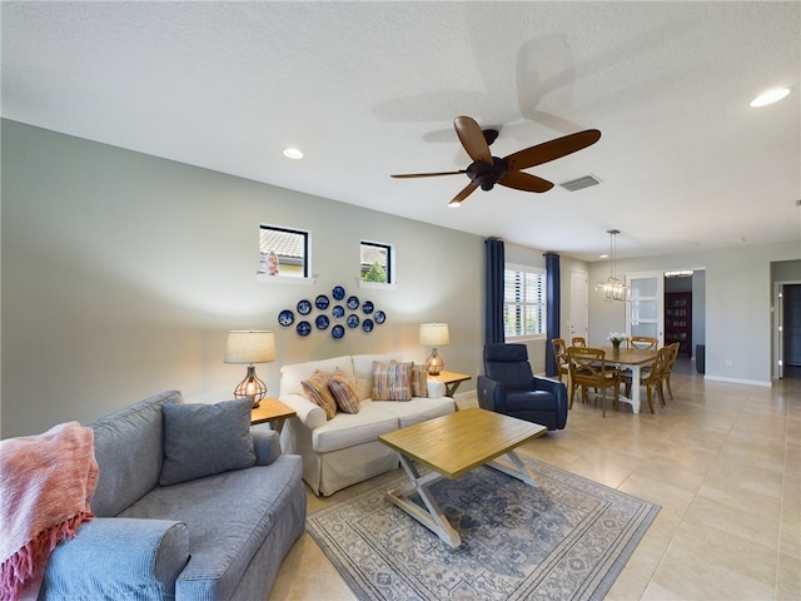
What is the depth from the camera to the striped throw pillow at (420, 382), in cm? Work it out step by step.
Opposite edges: (420, 364), (419, 397)
Actual size across the view: about 35.6 cm
Size in pixels = sqrt((420 - 419)^2 + (397 - 364)^2) = 33 px
Focal length: about 320 px
Depth = focal length * actual size / size in pixels = 320 * 35.6 / 33 = 345.2 cm
